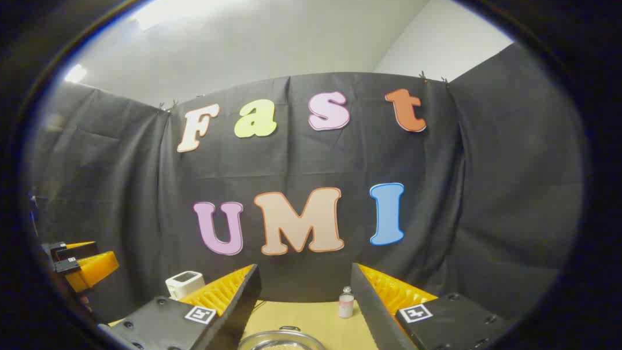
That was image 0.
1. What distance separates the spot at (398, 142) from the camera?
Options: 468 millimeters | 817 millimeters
817 millimeters
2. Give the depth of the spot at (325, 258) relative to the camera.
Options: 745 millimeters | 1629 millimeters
745 millimeters
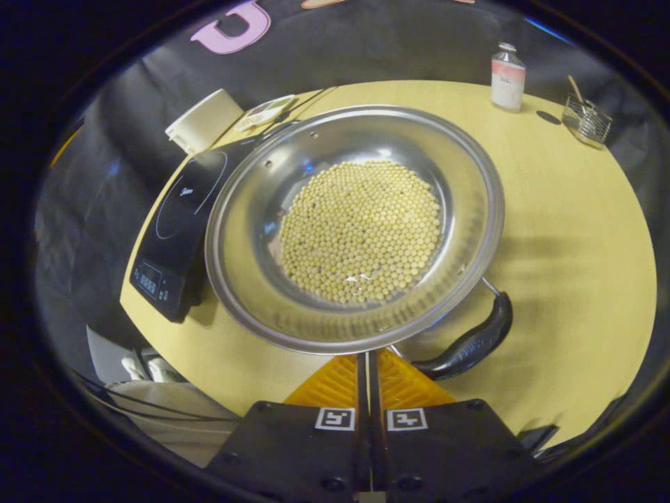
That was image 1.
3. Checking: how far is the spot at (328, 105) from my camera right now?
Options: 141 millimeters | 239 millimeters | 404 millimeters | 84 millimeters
404 millimeters
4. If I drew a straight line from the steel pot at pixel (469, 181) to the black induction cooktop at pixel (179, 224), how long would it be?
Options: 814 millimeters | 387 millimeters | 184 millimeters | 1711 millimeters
387 millimeters
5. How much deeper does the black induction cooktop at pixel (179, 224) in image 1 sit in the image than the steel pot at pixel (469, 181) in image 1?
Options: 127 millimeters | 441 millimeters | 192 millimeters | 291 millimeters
127 millimeters
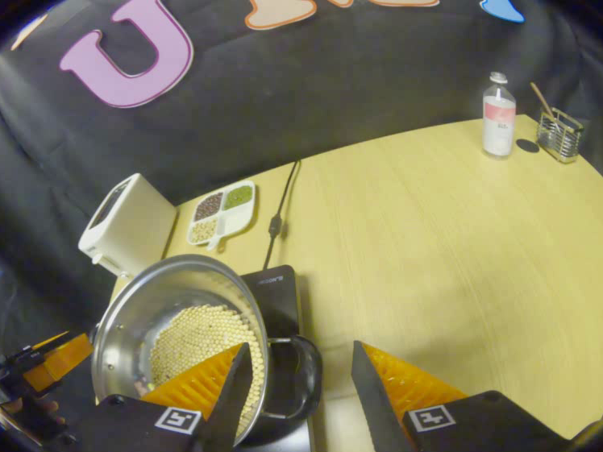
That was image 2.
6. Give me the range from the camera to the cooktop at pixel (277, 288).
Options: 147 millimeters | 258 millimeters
258 millimeters
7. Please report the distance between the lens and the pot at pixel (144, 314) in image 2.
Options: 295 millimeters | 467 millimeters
295 millimeters
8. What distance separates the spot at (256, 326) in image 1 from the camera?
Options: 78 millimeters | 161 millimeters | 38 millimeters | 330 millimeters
161 millimeters
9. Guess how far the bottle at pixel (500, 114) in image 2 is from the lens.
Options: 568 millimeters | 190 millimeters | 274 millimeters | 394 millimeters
274 millimeters
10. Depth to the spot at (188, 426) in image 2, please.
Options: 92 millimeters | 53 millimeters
53 millimeters
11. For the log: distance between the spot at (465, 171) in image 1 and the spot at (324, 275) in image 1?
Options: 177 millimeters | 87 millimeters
177 millimeters
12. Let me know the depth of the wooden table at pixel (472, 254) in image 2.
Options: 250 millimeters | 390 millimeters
250 millimeters
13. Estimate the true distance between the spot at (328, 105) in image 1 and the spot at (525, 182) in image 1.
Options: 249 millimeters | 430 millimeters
430 millimeters
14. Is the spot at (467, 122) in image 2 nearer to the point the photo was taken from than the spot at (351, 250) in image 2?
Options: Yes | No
No
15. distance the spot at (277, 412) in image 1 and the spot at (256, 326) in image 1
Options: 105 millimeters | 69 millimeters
105 millimeters
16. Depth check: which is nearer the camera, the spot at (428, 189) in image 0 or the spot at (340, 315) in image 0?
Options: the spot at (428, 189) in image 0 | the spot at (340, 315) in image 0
the spot at (340, 315) in image 0
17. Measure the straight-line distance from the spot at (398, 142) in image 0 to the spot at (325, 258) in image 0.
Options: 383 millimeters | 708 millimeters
708 millimeters
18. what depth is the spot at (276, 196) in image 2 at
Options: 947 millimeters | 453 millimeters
453 millimeters
